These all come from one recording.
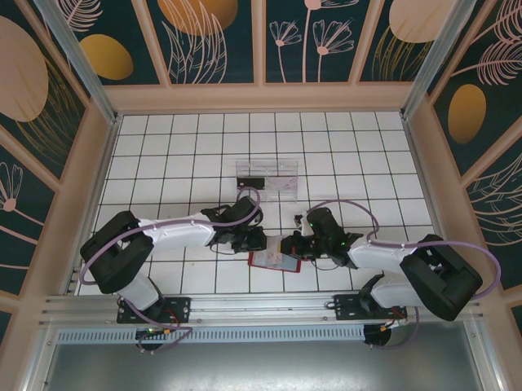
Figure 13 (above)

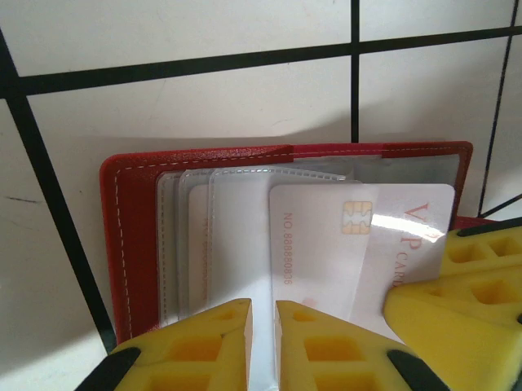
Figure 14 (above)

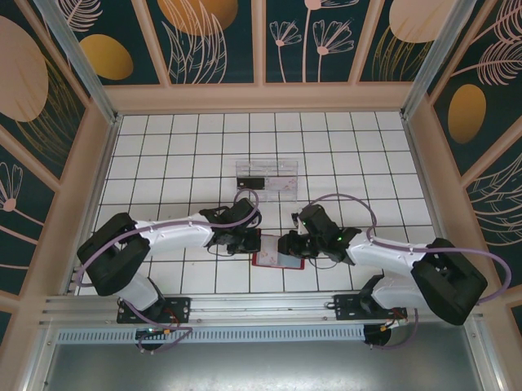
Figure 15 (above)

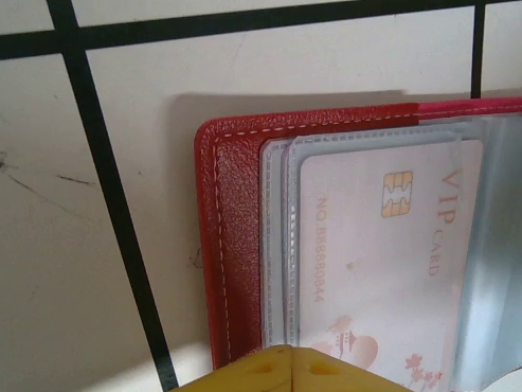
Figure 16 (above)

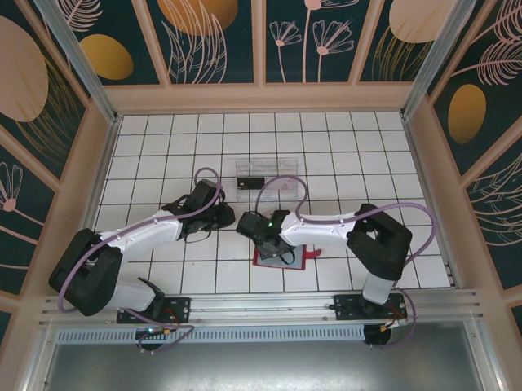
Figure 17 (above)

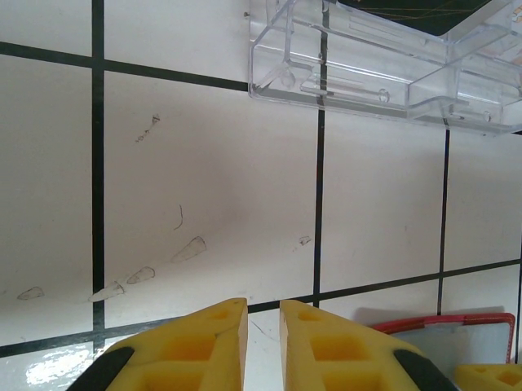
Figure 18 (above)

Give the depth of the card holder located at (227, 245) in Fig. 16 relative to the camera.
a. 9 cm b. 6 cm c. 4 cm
a
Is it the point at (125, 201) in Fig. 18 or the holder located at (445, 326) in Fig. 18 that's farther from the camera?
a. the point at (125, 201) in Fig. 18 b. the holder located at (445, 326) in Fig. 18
b
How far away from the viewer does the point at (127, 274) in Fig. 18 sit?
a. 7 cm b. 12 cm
b
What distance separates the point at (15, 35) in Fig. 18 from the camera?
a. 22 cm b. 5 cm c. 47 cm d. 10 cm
d
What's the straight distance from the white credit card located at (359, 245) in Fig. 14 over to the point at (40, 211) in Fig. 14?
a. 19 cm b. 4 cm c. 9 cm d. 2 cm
c
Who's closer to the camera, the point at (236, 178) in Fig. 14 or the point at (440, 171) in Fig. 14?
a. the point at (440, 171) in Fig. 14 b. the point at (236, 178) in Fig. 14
b
